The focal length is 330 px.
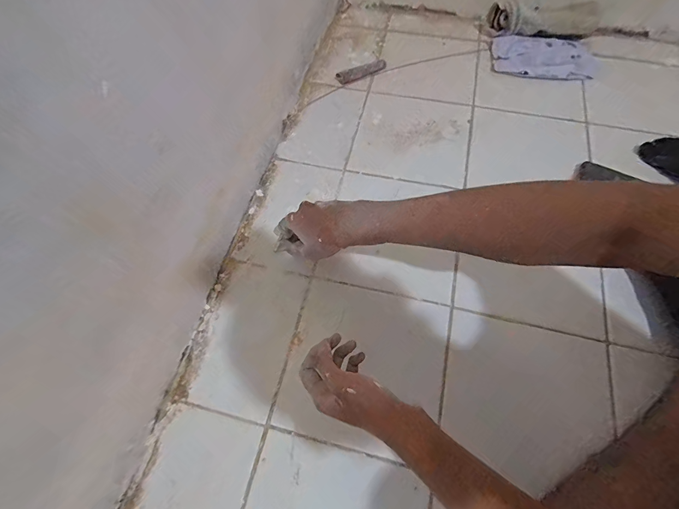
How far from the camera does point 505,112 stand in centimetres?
60.4

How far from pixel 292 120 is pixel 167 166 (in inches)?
9.26

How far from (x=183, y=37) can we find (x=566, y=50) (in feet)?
2.35

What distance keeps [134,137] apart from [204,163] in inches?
4.06

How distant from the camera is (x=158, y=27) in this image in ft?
1.57

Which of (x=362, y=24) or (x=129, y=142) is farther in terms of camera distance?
(x=362, y=24)

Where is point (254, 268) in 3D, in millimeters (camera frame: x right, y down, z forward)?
(-126, 22, 492)

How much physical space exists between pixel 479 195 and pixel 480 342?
8.53 inches

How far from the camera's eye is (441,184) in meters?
0.54

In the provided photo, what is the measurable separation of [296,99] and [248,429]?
1.843ft

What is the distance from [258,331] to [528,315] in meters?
0.41

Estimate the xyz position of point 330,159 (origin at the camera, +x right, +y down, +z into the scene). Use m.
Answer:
(-0.016, -0.166, 0.574)

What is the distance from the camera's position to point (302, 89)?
0.65 m

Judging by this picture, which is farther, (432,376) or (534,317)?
(534,317)

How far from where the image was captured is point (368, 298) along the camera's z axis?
46.7 cm

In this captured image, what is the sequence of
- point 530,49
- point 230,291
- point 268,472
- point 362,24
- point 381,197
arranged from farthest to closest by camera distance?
point 362,24
point 530,49
point 381,197
point 230,291
point 268,472

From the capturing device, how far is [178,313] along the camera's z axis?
48.0 centimetres

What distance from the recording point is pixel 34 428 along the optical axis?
0.30m

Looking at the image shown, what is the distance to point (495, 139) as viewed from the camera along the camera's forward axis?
589 mm

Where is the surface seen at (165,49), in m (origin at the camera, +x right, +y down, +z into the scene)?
(-0.261, -0.307, 0.496)

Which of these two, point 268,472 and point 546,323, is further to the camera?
point 546,323

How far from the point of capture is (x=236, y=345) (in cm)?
44.2

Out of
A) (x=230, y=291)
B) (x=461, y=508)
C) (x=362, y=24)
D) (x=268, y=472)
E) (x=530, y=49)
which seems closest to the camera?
(x=461, y=508)
